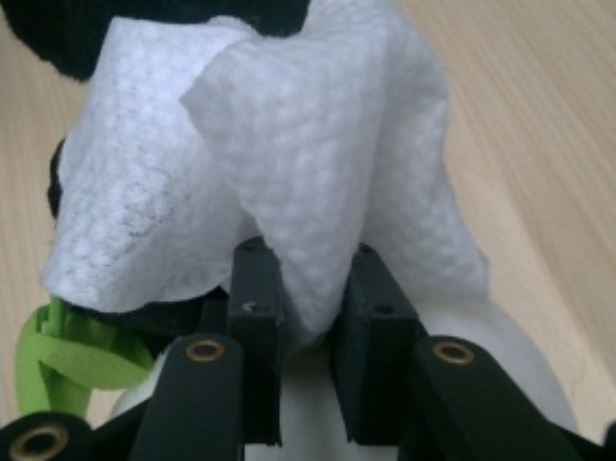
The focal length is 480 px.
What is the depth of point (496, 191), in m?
0.23
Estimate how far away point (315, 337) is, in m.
0.10
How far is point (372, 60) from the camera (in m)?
0.08
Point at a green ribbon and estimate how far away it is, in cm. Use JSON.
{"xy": [81, 355], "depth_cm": 11.0}
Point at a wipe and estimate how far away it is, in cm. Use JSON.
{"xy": [245, 136], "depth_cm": 8.1}
